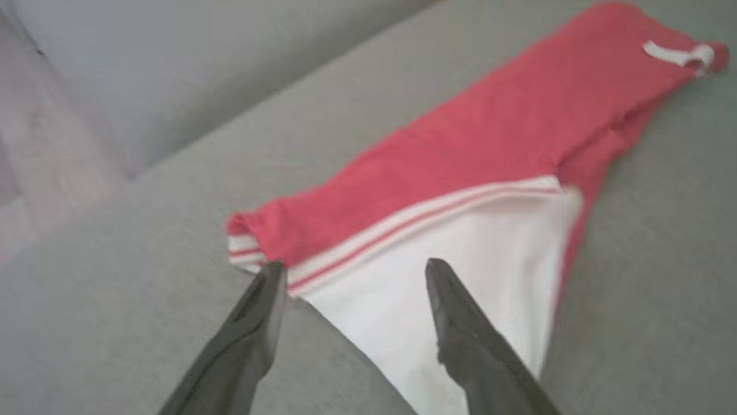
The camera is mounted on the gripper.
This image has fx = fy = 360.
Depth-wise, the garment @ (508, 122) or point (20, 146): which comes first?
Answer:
The garment @ (508, 122).
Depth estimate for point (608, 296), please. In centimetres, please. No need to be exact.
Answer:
Looks like 19 centimetres.
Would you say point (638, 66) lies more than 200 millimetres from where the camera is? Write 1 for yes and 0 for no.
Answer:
1
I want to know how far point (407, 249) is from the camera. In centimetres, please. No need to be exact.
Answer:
Looks like 20 centimetres.
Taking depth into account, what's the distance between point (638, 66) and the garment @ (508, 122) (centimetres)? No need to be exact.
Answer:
The distance is about 15 centimetres.
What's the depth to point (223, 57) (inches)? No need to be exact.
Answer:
Depth: 20 inches.
